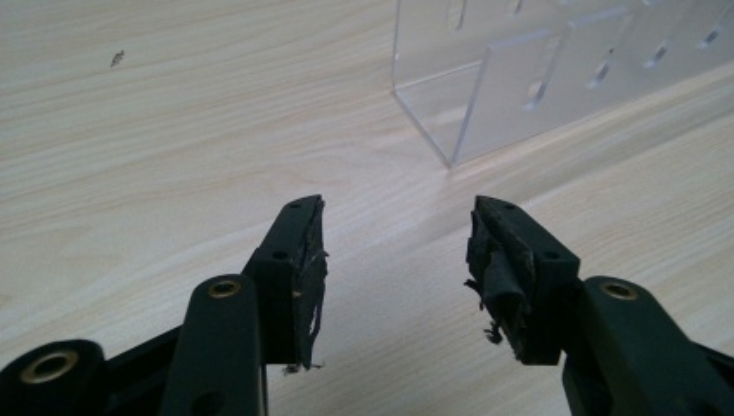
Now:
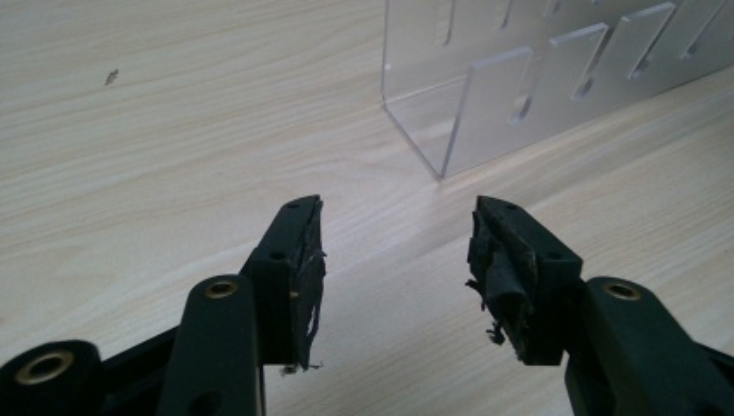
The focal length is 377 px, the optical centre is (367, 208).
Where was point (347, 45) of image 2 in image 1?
[356, 30]
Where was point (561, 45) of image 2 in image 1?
[579, 28]
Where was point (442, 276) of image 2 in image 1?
[451, 262]
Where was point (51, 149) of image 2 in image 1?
[56, 130]
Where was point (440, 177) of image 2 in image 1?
[450, 164]
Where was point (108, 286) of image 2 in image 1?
[114, 267]
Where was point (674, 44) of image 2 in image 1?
[693, 30]
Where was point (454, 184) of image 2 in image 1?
[464, 171]
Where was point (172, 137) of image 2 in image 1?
[179, 120]
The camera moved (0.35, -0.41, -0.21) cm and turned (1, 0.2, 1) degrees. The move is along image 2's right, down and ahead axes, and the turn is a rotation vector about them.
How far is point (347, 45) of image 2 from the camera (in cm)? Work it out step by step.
Same point in image 1: (356, 30)
Lens distortion: small
Corrected for the turn = (356, 30) rotated by (-1, -0.2, -1) degrees = (352, 38)
Shift in y = 38 - 45 = -7 px, too small to triangulate
Estimated depth ≈ 25.8 cm
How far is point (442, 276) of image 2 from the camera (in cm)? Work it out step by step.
Same point in image 1: (451, 262)
Lens distortion: small
Corrected for the turn = (451, 262) rotated by (-1, -0.2, -1) degrees = (451, 267)
Shift in x = 451 - 442 = 9 px, too small to triangulate
Estimated depth ≈ 16.5 cm
